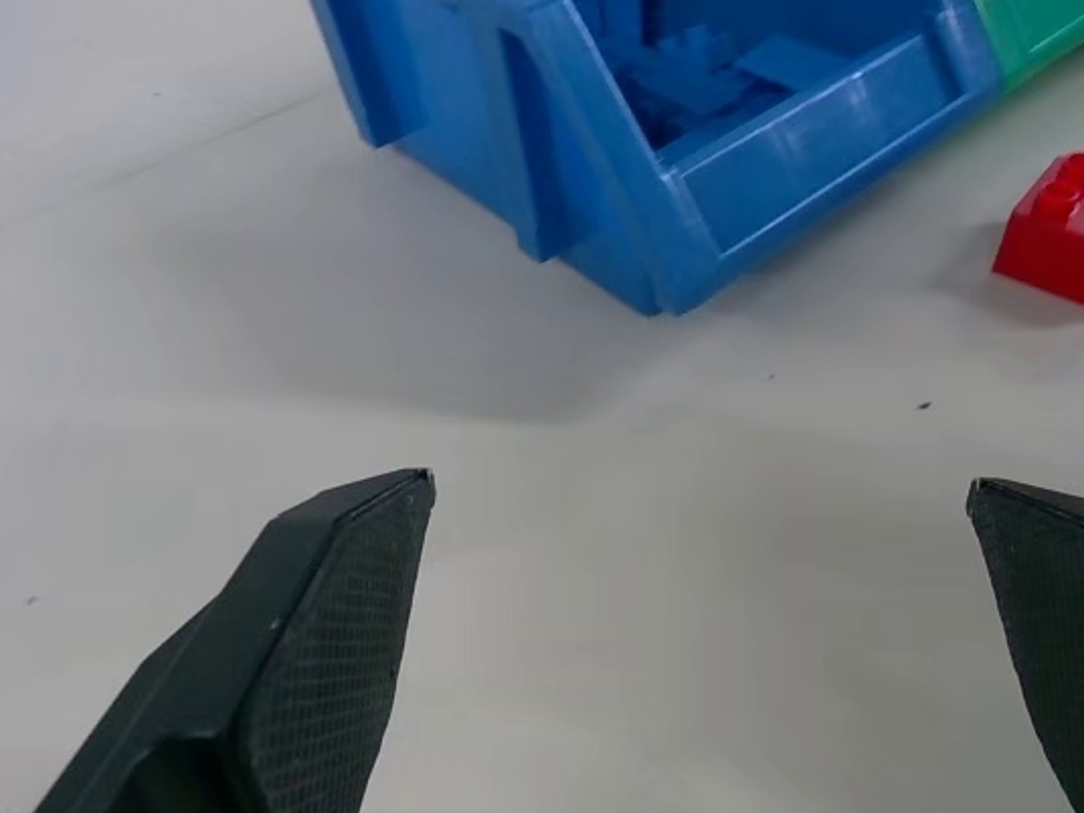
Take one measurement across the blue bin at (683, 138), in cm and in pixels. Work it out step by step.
Actual size: about 17.3 cm
Opposite edges: (367, 138), (935, 138)
Size in the image = 935 - 367 = 568 px
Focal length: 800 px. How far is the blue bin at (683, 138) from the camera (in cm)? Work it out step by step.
Distance = focal length * actual size / size in the image = 800 * 17.3 / 568 = 24.4 cm
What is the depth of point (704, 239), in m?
0.175
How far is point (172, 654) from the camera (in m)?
0.062
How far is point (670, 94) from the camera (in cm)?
25.1
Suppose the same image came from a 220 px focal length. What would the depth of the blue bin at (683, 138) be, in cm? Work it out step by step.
Distance = focal length * actual size / size in the image = 220 * 17.3 / 568 = 6.7 cm
